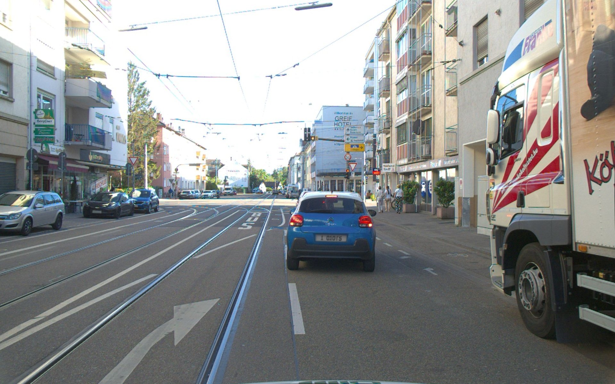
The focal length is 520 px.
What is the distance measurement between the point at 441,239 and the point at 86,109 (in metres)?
27.6

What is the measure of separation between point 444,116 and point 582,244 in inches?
921

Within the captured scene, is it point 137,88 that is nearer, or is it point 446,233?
point 446,233

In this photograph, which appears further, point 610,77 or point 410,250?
point 410,250

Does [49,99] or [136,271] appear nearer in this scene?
[136,271]

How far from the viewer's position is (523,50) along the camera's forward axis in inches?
234

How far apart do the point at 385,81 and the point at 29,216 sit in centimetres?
2765

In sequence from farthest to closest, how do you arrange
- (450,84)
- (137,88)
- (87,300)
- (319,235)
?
(137,88), (450,84), (319,235), (87,300)

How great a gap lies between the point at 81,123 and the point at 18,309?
31.5m

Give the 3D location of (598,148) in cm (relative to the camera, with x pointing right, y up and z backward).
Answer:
(241, 33, -436)

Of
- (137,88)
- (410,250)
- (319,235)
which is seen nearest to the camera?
(319,235)

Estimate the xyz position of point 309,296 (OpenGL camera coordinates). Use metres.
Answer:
(-0.05, -1.46, -7.36)

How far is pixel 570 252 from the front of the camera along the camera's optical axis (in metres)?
5.14

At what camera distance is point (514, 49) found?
6.32m

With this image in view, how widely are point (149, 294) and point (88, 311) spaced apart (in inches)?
47.2

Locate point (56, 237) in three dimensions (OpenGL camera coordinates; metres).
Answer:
(-8.55, -1.56, -17.27)

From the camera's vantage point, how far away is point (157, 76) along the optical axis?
63.7ft

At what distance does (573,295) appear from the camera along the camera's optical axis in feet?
16.4

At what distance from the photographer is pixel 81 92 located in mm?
31142

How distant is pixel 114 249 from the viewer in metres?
13.0

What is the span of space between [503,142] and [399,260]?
17.6 ft

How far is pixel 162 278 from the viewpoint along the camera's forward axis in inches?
349

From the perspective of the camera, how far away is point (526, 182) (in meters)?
5.72
